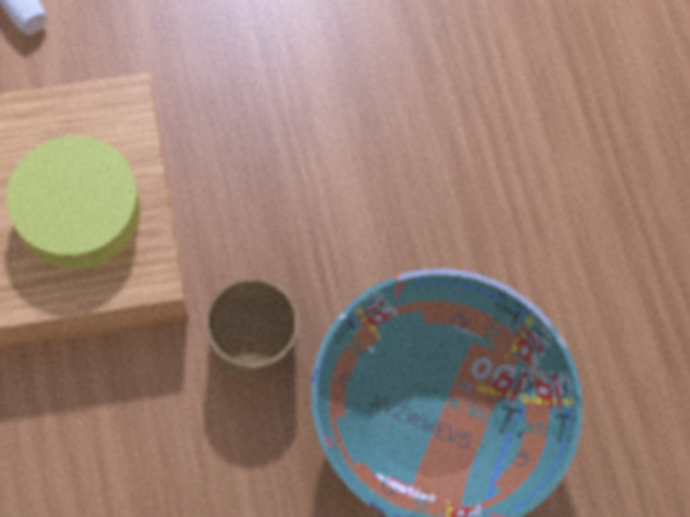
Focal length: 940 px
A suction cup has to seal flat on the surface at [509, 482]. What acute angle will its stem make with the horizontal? about 39 deg
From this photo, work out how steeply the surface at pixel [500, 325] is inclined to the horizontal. about 55 deg
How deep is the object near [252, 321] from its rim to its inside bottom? about 1.9 cm
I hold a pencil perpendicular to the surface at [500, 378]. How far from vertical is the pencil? about 42 deg
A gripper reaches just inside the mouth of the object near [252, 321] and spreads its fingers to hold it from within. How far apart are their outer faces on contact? about 3.2 cm
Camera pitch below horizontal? about 68 deg
